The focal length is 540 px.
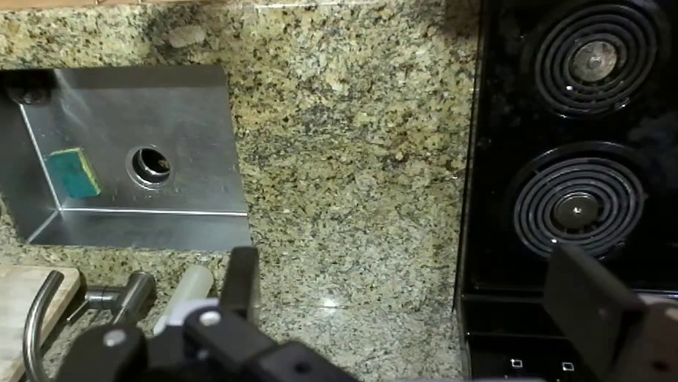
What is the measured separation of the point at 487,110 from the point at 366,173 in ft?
0.768

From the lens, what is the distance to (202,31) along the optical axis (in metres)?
0.849

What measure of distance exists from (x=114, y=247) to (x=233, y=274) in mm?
1103

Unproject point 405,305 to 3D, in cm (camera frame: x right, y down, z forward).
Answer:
(13.5, 23.6, 109.9)

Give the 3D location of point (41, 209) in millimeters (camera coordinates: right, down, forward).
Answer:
(-686, 42, 1196)

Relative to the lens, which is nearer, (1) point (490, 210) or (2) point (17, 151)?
(1) point (490, 210)

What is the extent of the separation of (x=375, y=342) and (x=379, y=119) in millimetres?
436

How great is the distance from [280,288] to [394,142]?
410mm

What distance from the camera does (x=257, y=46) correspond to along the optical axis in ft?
2.795

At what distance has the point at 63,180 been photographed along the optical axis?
1.217 metres

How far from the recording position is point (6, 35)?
0.887m

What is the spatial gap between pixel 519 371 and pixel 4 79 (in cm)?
111.7

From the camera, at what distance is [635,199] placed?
0.866 metres

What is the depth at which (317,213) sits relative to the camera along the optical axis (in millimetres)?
1007

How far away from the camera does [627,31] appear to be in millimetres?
739

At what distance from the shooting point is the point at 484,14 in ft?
2.522

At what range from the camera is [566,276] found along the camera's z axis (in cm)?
15.3

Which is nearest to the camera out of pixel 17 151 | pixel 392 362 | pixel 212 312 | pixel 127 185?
pixel 212 312

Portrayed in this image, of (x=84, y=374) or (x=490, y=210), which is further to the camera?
(x=490, y=210)

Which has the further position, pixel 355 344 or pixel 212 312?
pixel 355 344

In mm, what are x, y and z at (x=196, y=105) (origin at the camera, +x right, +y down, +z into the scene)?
(-293, -175, 1094)

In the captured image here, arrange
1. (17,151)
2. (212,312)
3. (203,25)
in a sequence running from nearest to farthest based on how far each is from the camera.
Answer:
(212,312) < (203,25) < (17,151)

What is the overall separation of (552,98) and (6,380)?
40.06 inches
